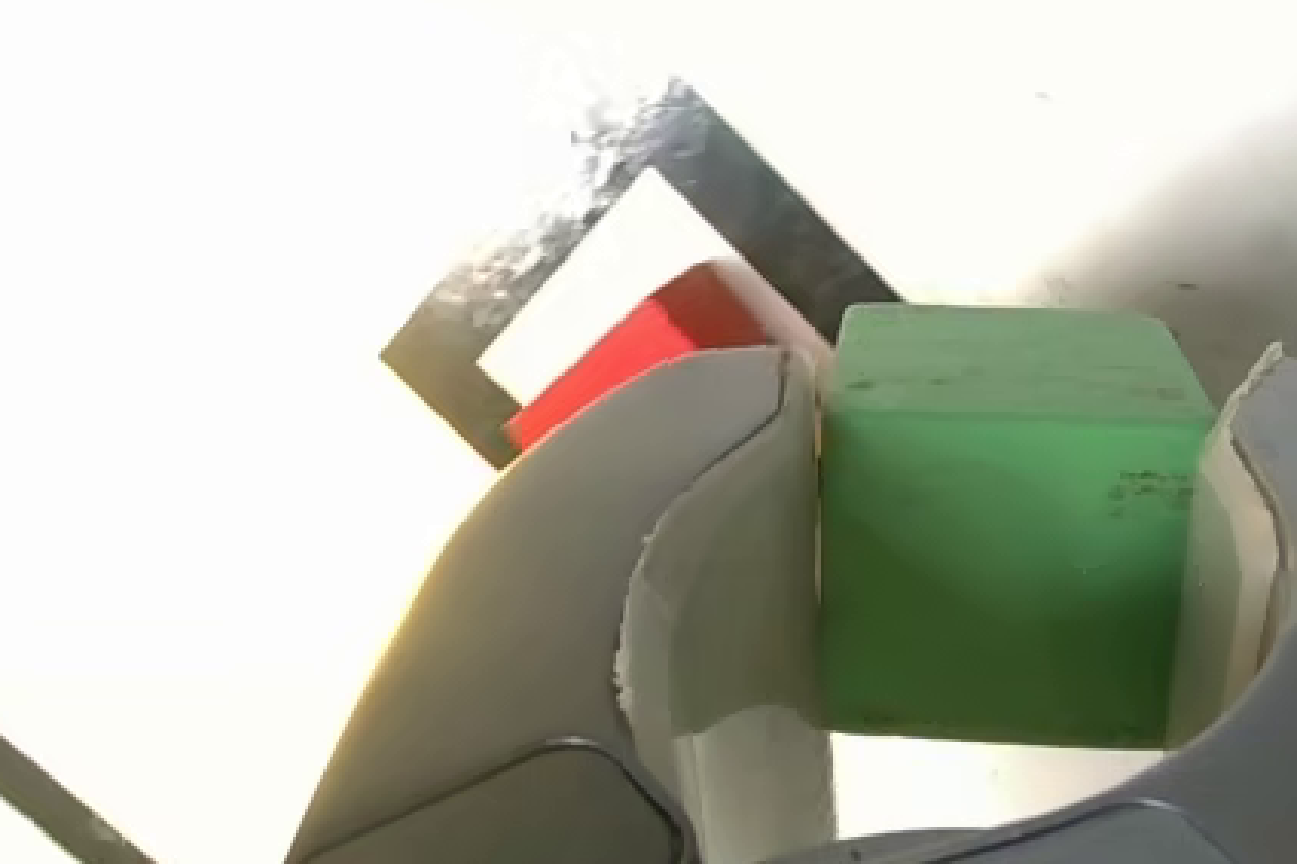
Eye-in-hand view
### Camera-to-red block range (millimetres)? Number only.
232

